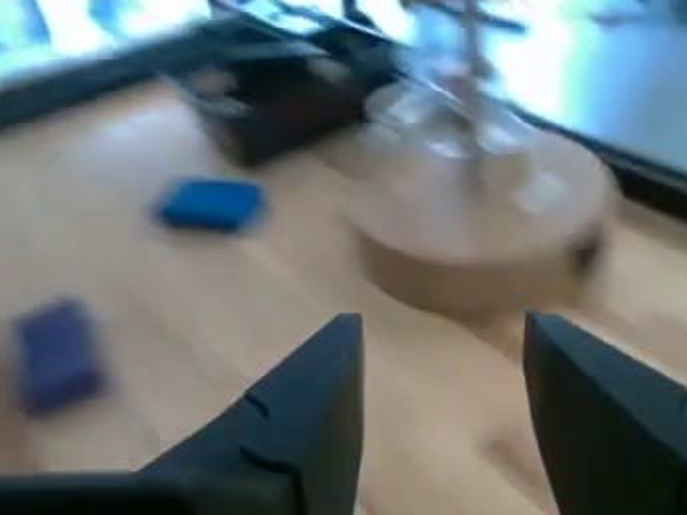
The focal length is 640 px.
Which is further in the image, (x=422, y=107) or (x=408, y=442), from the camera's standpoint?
(x=422, y=107)

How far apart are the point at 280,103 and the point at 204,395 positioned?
0.219 m

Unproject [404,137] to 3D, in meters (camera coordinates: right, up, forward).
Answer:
(0.038, 0.073, 0.388)

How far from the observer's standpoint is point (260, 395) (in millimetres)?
76

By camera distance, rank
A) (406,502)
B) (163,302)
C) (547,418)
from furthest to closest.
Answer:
(163,302), (406,502), (547,418)

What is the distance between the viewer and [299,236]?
0.384 metres

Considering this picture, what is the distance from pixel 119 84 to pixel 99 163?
16.0 centimetres

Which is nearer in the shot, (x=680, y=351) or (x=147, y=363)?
(x=680, y=351)

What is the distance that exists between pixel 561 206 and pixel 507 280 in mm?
50

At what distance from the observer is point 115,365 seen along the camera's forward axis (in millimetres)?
318

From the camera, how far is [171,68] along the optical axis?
0.650m

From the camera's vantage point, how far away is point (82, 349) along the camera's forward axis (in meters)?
0.305

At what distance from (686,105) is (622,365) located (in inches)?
99.15

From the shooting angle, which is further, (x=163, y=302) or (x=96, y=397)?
(x=163, y=302)

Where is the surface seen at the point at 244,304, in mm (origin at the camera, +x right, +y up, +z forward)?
(-51, -24, 340)

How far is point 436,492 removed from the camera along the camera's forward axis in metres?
0.236

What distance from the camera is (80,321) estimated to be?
1.056ft

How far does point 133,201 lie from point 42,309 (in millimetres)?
132

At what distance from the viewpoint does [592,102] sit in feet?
7.723

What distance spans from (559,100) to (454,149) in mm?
2261

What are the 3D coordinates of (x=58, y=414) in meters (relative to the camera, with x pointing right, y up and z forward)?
(-0.126, -0.070, 0.298)

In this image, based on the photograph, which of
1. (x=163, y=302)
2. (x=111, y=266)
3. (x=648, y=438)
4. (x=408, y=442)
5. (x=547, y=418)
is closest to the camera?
(x=648, y=438)

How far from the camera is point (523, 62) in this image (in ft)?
9.028
